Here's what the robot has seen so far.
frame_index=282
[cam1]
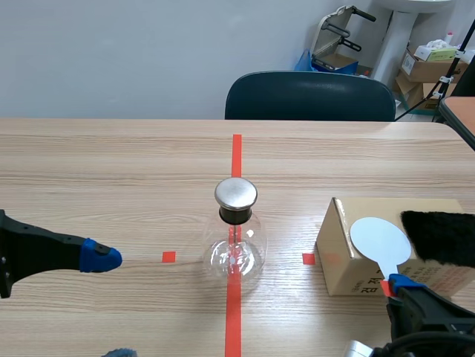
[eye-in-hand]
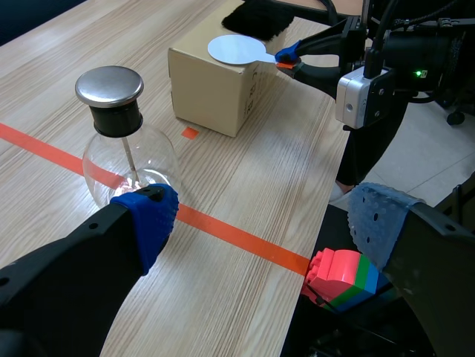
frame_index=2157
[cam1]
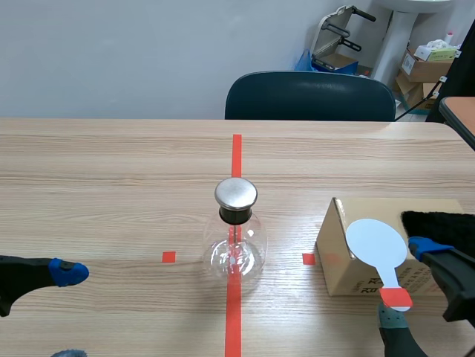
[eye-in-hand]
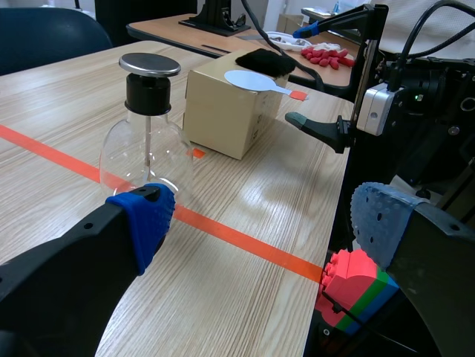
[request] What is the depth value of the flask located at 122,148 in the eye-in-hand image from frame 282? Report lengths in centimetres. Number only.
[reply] 25.5
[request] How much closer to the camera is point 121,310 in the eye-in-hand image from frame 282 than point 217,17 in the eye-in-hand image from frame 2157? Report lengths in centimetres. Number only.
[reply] 74.7
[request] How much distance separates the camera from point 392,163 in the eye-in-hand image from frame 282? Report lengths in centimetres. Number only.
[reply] 139.1
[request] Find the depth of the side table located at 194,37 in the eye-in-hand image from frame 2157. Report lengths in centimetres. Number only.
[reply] 89.1
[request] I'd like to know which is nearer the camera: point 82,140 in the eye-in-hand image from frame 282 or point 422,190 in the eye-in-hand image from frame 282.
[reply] point 82,140 in the eye-in-hand image from frame 282
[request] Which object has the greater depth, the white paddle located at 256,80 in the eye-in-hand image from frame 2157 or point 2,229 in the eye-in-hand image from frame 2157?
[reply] white paddle located at 256,80 in the eye-in-hand image from frame 2157
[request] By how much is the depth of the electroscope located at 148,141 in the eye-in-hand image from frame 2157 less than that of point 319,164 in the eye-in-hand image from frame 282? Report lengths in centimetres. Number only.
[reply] 12.9
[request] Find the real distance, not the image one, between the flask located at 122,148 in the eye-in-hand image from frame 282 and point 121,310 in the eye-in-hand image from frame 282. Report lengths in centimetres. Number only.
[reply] 14.9
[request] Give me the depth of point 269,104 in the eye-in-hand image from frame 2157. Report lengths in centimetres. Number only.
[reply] 44.8
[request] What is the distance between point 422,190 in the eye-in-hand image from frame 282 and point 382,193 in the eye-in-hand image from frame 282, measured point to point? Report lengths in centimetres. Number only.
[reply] 143.8
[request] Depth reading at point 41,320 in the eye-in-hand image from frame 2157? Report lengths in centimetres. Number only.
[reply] 6.4
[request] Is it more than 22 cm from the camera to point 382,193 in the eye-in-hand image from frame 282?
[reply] No.
